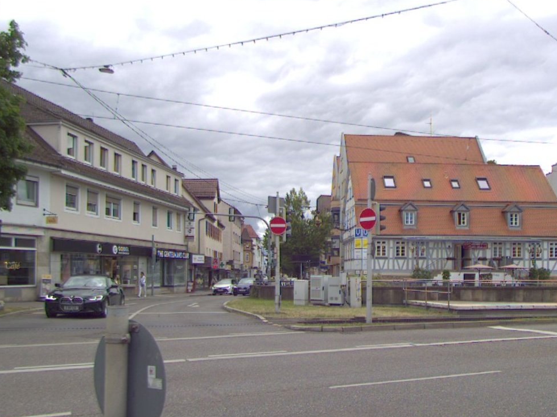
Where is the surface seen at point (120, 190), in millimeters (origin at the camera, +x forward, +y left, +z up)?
(38709, 10535, 1107)

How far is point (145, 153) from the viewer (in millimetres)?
48595

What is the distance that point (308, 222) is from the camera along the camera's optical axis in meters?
58.6

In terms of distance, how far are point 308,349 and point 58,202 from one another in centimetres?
2535

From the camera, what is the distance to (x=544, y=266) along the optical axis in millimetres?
43644

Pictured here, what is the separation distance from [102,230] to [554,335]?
2961 centimetres

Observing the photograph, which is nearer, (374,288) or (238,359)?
(238,359)

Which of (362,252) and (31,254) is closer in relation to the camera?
(31,254)

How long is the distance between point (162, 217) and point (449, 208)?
24.0 metres

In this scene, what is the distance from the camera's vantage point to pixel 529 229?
4621 cm

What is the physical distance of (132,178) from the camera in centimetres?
4093

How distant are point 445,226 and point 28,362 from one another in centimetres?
4176

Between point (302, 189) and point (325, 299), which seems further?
point (302, 189)

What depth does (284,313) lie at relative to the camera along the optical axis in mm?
18145

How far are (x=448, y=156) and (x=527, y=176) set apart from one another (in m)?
13.8

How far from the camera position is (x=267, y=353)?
9497 millimetres

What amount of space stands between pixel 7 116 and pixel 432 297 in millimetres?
16412

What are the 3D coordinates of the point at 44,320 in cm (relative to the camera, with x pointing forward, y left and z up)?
(1546, 635, -295)

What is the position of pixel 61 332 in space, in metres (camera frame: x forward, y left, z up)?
(12.61, 4.80, -2.66)

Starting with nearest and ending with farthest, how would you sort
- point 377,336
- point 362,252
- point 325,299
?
point 377,336, point 325,299, point 362,252

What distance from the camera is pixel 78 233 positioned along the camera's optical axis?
33457mm

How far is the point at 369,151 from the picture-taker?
64.5 meters

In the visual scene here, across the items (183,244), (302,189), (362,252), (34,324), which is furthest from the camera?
(302,189)
